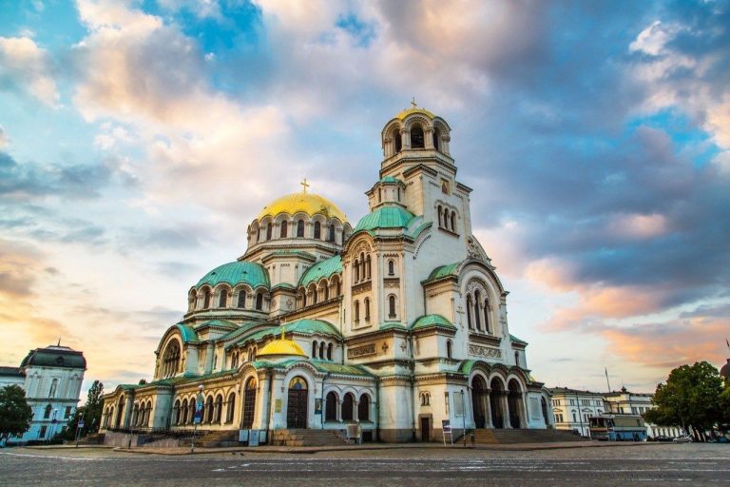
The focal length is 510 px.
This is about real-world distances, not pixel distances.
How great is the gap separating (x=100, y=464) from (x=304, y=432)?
13805 millimetres

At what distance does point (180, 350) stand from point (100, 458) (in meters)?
28.6

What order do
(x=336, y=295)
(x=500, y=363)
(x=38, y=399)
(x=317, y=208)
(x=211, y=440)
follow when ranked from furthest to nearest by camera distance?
(x=38, y=399), (x=317, y=208), (x=336, y=295), (x=500, y=363), (x=211, y=440)

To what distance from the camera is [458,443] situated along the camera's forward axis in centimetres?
3109

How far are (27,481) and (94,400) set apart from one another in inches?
2374

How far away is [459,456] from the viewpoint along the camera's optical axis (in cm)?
2109

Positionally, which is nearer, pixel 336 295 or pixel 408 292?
pixel 408 292

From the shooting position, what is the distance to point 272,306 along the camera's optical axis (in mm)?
51281

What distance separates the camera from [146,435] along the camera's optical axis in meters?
36.3

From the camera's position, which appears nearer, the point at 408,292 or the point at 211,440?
the point at 211,440

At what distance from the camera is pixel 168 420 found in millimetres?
44156

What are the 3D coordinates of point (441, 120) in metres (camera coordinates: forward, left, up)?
(47.97, -7.25, 11.67)

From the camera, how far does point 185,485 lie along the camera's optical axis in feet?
34.9

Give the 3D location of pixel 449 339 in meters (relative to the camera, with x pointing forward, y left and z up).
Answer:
(36.03, -5.99, -6.80)

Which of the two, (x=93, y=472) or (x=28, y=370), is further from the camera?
(x=28, y=370)

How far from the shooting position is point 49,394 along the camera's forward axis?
7338 centimetres

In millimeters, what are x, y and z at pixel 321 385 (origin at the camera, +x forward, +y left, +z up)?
(33031, 2823, -9274)

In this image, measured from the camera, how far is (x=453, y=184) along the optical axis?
46.0 meters

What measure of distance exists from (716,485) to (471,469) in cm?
597

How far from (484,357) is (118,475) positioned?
98.2 feet

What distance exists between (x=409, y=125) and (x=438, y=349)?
21.8 metres

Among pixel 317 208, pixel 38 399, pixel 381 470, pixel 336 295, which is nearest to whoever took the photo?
pixel 381 470

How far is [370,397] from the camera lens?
35.7 metres
